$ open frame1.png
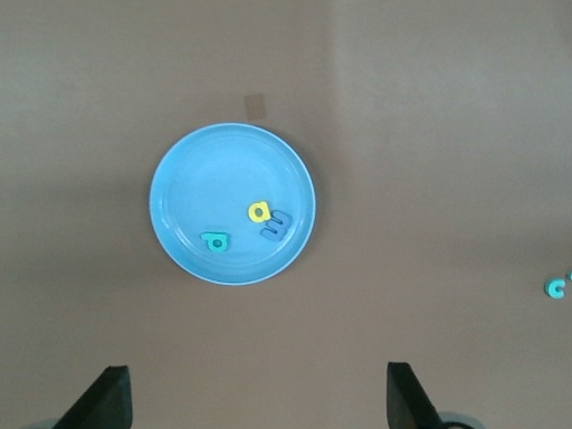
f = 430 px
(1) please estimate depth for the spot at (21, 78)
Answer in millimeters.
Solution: 511
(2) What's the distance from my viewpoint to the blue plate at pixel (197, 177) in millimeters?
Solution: 532
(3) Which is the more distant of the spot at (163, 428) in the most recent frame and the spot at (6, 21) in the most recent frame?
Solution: spot at (163, 428) in the most recent frame
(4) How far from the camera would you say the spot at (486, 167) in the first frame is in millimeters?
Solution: 538
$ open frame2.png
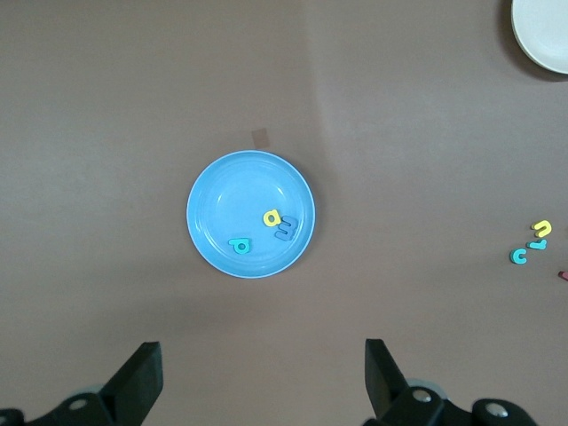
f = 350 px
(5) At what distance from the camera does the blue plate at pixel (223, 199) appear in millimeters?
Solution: 549
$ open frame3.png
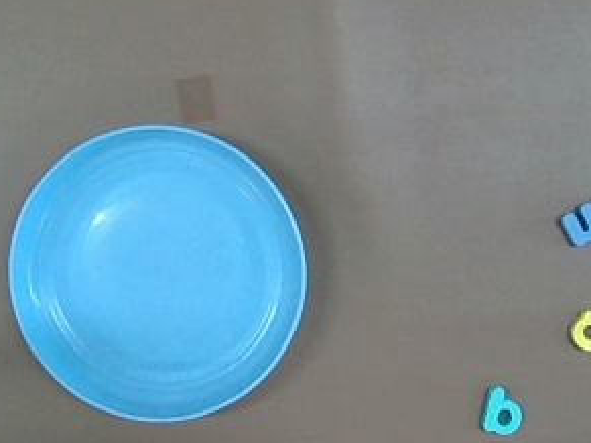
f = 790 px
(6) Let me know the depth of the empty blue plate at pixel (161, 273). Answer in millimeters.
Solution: 543
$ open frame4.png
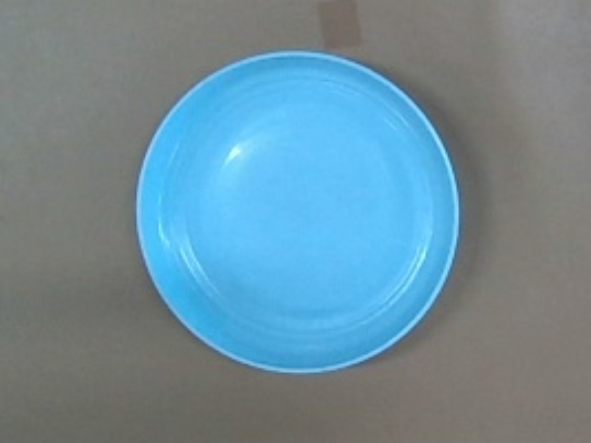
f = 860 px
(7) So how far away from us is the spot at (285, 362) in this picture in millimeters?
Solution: 552
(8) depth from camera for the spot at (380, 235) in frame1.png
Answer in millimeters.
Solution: 555
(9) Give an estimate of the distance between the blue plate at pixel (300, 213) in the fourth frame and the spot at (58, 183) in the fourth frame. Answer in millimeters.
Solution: 159
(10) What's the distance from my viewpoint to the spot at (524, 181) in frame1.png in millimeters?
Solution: 543
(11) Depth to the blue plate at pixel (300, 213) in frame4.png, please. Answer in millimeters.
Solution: 552
